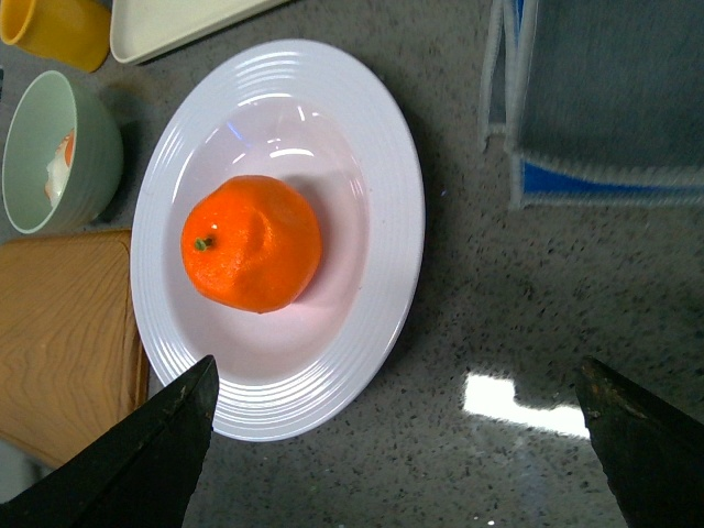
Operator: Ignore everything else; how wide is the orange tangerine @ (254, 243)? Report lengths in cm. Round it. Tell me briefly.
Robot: About 7 centimeters.
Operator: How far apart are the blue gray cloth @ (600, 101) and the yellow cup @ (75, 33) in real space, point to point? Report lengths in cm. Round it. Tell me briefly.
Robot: 44 centimeters
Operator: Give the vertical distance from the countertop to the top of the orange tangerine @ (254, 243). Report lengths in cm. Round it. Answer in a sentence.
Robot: Its top is 7 centimeters up.
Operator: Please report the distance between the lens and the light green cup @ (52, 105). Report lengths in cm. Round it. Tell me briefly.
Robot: Looks like 38 centimeters.
